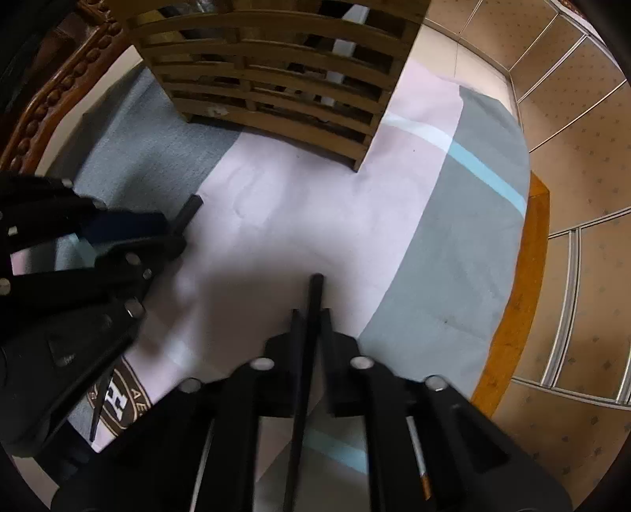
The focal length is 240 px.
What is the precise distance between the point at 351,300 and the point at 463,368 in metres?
0.089

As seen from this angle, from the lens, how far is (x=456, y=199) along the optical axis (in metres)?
0.137

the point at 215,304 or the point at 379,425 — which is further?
the point at 215,304

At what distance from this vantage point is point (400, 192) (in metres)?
0.140

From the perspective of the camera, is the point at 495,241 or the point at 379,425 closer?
the point at 379,425

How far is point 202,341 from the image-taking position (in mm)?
122

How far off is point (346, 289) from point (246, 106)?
0.120 meters

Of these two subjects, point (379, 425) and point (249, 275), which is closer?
point (379, 425)

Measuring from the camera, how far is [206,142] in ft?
0.473

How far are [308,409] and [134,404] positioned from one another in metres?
0.121

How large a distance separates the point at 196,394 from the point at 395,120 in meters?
0.194

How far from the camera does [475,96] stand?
0.505 feet

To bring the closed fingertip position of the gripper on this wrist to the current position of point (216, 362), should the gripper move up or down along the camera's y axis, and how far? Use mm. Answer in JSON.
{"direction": "down", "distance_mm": 24}

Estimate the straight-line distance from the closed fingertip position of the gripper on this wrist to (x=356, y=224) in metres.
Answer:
0.060

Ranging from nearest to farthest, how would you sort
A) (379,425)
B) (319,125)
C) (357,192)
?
(379,425) < (319,125) < (357,192)

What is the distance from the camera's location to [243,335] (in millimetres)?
124

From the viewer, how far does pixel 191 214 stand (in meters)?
0.134

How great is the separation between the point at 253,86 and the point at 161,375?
0.175 m

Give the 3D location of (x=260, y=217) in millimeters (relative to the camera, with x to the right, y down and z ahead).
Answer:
(-31, -22, 136)

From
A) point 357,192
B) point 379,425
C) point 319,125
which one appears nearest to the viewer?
point 379,425

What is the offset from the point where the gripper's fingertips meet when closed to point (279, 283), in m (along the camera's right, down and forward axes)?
(-0.020, -0.021, 0.001)

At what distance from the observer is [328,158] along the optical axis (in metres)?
0.144

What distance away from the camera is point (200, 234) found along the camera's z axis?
0.438ft

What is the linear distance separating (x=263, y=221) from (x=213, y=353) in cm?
8.2

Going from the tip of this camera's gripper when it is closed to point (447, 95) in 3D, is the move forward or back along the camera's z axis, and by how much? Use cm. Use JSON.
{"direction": "forward", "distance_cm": 2.3}

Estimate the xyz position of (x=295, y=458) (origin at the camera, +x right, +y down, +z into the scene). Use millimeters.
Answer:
(-11, 123, 108)

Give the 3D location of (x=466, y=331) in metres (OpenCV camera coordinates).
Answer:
(0.096, 0.048, 0.125)
